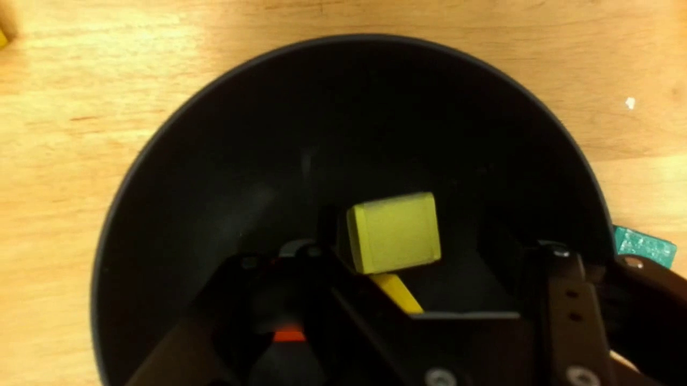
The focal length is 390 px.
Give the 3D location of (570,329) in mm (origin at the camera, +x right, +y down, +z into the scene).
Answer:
(46, 28, 81)

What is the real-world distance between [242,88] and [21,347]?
6.27 inches

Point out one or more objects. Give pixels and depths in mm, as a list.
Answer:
- black round bowl [365, 107]: 164 mm
- squarish block [396, 234]: 163 mm

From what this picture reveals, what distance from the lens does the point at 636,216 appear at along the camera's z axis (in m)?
0.208

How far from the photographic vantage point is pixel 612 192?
0.205 metres

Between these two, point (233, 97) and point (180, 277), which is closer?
point (233, 97)

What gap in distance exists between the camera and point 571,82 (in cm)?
19.7

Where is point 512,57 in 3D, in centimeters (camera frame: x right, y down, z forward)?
(8.2, -6.8, 19.2)

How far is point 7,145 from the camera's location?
0.169 metres

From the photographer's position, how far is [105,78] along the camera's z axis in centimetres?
17.1

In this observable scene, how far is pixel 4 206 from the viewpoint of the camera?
0.560 feet

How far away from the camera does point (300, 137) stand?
0.566ft

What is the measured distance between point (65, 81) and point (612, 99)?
0.847ft

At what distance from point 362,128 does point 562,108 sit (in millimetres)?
105

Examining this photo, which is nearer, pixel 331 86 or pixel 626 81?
pixel 331 86

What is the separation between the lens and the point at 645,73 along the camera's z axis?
20.2cm

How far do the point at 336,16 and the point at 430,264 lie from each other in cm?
12.7
